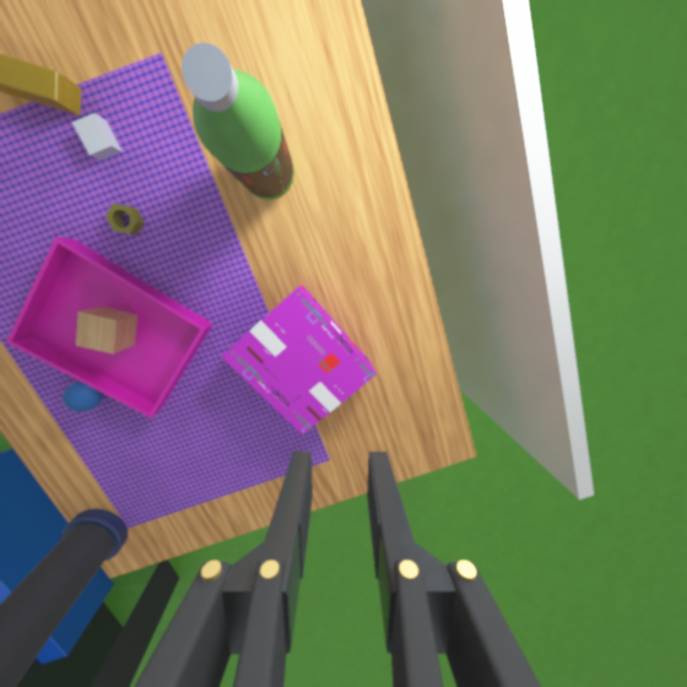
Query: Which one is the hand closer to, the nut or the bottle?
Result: the bottle
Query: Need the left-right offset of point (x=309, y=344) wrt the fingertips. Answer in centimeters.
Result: left: 4.0 centimetres
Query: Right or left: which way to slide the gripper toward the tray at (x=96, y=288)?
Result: left
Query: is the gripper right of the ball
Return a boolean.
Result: true
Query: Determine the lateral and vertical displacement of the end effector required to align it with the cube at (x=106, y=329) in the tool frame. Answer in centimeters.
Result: left: 28.8 centimetres, up: 0.7 centimetres
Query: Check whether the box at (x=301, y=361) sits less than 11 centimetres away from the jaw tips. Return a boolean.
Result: false
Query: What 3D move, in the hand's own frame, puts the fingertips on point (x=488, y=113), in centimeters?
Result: right: 15.6 centimetres, up: 23.7 centimetres, forward: 25.6 centimetres
